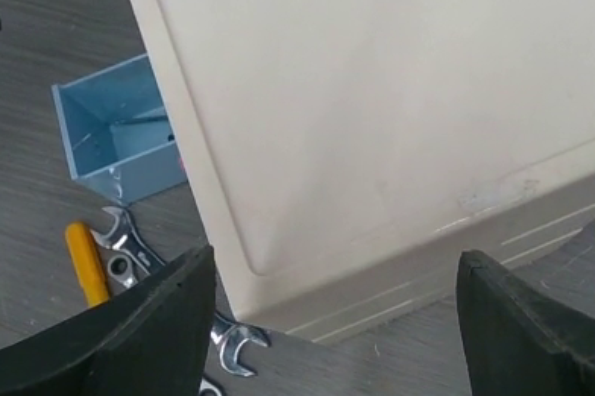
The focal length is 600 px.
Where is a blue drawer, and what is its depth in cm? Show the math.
Location: (116, 129)
Edges: (95, 75), (136, 199)
Size in pixels = √((136 − 95)² + (199 − 75)²) = 131 px
True size ≈ 9.5 cm
Depth = focal length × true size ÷ size in pixels = 600 × 9.5 ÷ 131 = 43.5 cm
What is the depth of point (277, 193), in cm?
19.7
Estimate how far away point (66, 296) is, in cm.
44.6
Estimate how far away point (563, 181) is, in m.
0.189
